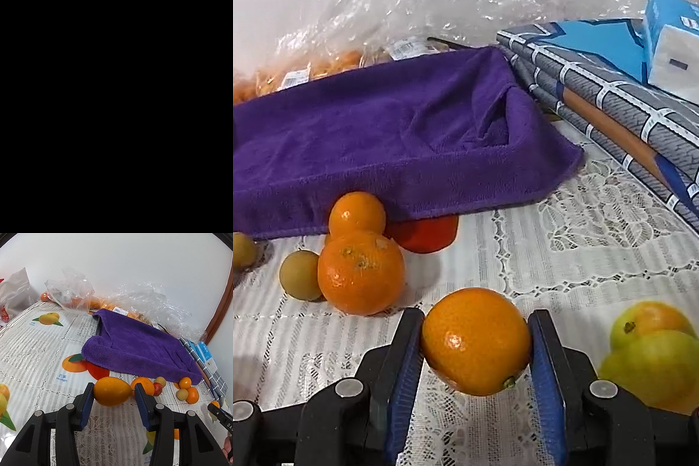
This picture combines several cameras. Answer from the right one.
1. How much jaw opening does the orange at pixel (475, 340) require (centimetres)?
I'd say 3.3 cm.
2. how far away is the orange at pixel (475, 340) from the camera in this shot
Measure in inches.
It's 3.9 in away.
